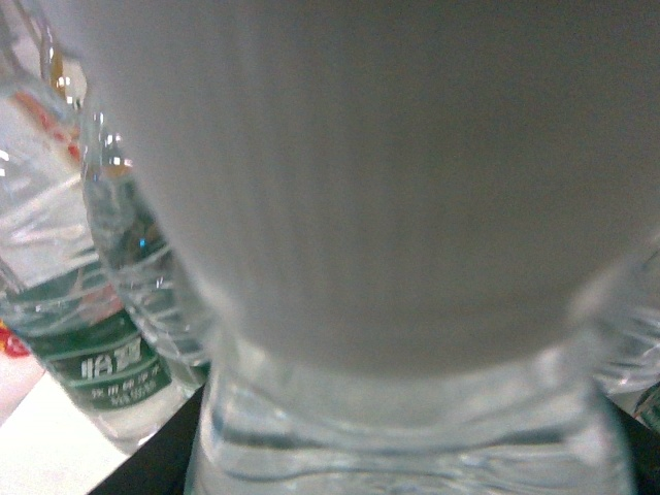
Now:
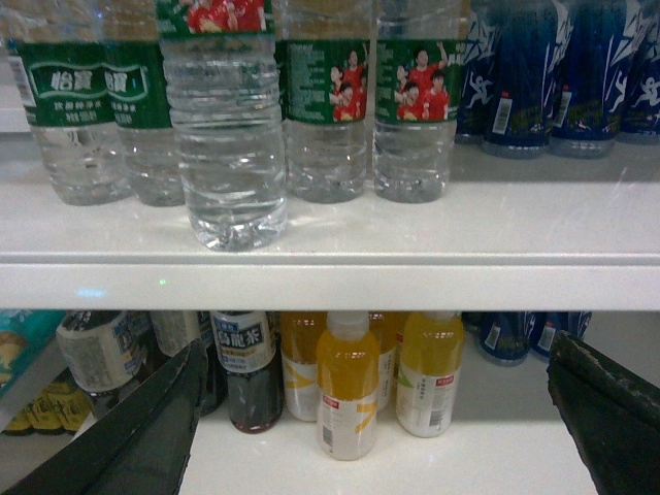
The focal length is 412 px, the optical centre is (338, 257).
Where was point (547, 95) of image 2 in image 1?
out of view
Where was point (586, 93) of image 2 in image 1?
out of view
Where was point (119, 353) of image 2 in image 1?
out of view
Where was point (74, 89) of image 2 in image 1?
[116, 370]
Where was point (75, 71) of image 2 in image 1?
[115, 351]
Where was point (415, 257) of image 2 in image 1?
out of view
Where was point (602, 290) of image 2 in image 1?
out of view
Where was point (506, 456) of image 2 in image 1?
out of view
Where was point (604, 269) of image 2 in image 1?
out of view
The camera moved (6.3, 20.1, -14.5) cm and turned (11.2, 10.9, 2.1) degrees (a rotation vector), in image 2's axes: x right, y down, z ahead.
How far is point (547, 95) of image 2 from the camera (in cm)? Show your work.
In image 1: out of view, so can't triangulate
Depth ~ 40.9 cm
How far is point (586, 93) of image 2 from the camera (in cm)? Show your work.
In image 1: out of view, so can't triangulate
Depth ~ 41.3 cm
